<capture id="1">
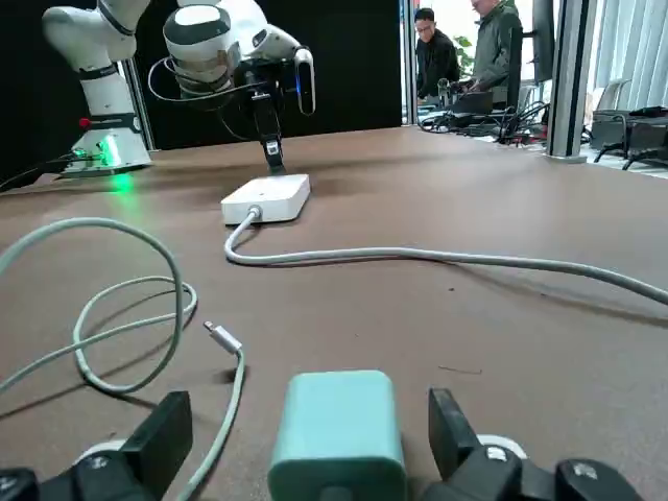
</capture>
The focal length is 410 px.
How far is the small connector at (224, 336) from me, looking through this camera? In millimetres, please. 211 mm
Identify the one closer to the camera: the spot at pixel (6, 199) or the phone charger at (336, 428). The phone charger at (336, 428)
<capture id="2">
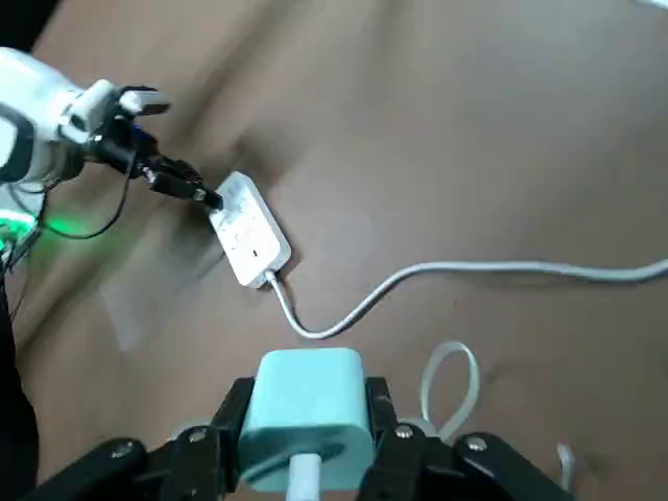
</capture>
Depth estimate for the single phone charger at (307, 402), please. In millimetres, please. 129 mm
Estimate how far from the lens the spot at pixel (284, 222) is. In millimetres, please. 605 mm
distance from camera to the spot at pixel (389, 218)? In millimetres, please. 514 mm
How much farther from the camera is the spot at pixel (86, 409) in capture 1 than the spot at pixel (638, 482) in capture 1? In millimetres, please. 58 mm
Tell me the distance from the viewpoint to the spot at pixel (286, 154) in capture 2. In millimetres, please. 634 mm
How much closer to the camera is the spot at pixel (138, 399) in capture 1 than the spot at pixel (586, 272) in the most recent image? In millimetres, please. 193 mm
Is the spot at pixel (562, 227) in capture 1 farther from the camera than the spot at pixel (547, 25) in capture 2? No
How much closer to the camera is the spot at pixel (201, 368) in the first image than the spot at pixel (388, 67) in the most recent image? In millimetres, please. 357 mm
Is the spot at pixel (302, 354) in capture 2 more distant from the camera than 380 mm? No
